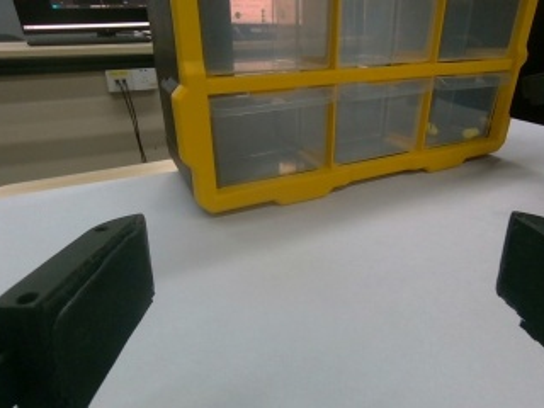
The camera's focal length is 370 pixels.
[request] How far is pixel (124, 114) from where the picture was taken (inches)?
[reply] Approximately 57.5 in.
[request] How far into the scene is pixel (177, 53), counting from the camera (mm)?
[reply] Approximately 274 mm.
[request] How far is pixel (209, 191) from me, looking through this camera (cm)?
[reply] Approximately 31.7 cm.
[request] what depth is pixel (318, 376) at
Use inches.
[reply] Approximately 7.4 in.
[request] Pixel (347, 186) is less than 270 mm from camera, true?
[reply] No.
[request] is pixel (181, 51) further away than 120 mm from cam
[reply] Yes.
